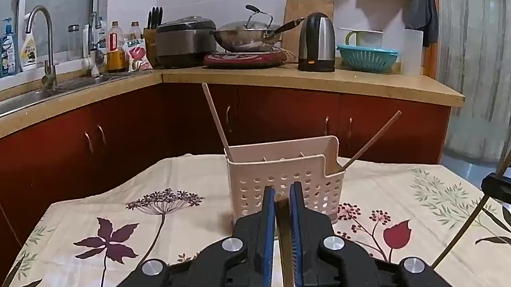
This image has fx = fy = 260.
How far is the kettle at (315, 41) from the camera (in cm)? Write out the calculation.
Real span ≈ 13.9 cm
Opposite edges: (299, 41), (335, 42)
Span in the image = √((335 − 299)² + (42 − 41)²) = 36 px
Distance = focal length × real span ÷ span in the image = 260 × 13.9 ÷ 36 = 100.4 cm
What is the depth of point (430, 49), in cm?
111.3
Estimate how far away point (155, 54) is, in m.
1.15
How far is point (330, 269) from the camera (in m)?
0.07
